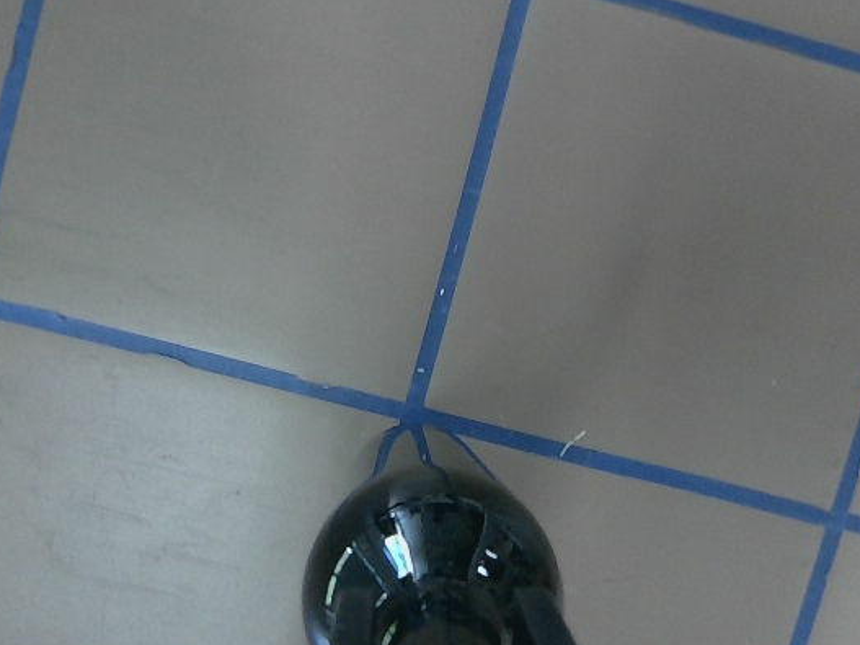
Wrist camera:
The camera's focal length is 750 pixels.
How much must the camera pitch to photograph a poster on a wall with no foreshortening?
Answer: 85 degrees
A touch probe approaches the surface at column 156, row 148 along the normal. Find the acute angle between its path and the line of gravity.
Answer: 0 degrees
